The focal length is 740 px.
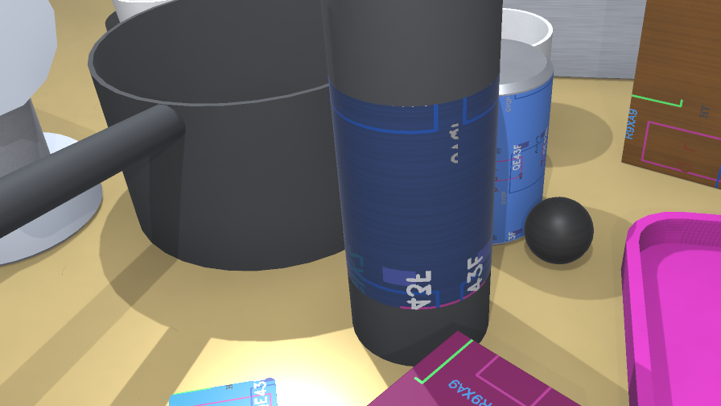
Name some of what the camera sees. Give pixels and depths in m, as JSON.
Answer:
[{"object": "pot", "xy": [215, 155], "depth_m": 0.406}, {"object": "ball", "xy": [558, 230], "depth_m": 0.416}]

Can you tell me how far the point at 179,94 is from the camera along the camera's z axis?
562mm

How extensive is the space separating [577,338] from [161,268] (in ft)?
0.83

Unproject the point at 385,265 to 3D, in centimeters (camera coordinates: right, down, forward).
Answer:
(1.2, 2.9, 34.8)

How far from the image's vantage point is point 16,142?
46.9 centimetres

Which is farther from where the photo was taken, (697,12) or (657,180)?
(657,180)

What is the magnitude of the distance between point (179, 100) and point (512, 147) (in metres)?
0.27

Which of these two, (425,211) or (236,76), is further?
(236,76)

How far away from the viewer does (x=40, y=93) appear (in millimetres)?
694

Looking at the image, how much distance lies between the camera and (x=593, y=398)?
0.36 meters

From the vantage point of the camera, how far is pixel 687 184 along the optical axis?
19.70 inches

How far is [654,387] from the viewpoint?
35.6 cm

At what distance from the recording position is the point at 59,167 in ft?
1.04

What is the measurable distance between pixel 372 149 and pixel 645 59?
10.06 inches

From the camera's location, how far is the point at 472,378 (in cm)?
31.7

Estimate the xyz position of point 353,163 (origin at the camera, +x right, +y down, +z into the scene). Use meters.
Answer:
(-0.003, -0.017, 0.326)

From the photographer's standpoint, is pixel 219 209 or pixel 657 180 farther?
pixel 657 180
